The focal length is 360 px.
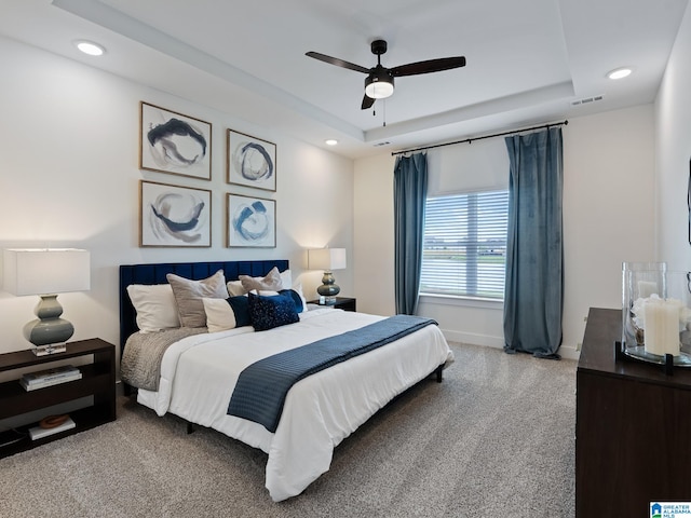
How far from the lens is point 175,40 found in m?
2.81

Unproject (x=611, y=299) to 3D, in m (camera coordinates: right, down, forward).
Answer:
(2.90, 0.44, 3.92)

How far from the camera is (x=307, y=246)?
5.04 metres

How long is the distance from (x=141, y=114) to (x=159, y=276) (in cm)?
146

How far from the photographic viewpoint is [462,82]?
352 centimetres

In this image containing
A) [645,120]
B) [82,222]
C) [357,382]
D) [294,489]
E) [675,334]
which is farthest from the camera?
[645,120]

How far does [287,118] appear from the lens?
13.3ft

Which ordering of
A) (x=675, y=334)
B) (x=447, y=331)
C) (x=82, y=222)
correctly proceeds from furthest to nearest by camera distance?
(x=447, y=331) > (x=82, y=222) > (x=675, y=334)

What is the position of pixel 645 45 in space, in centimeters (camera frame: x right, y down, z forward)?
(216, -154, 260)

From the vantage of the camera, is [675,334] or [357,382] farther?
[357,382]

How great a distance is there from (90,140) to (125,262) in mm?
1036

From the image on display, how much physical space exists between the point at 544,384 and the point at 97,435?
372cm

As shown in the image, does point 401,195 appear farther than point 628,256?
Yes

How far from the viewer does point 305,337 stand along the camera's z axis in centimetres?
281

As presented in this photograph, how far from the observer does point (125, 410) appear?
286cm

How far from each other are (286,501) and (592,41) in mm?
3518

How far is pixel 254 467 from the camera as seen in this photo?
6.97ft

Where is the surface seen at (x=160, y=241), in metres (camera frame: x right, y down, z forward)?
(-1.74, -0.17, 3.38)

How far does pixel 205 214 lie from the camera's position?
3746mm

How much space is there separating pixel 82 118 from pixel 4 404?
7.02 ft

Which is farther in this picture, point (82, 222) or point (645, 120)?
point (645, 120)

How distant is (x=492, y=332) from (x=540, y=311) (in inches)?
27.0

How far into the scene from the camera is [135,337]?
9.71ft
